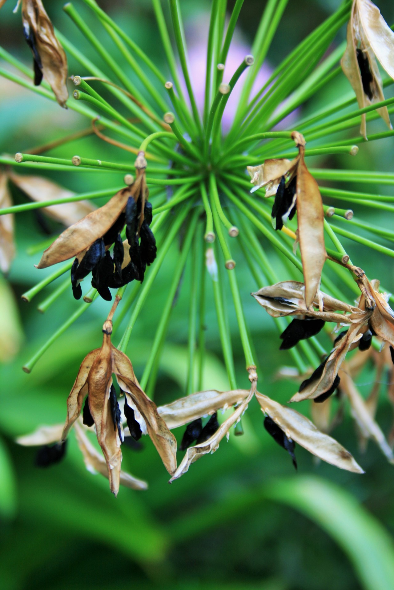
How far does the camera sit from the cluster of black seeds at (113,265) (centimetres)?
10.4 centimetres
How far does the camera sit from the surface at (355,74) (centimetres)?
11.8 centimetres
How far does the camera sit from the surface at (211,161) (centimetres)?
13.6 centimetres
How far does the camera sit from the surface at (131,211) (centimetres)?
9.8 centimetres
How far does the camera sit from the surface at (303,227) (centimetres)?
9.7 centimetres
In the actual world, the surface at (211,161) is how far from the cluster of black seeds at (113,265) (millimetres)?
42 millimetres
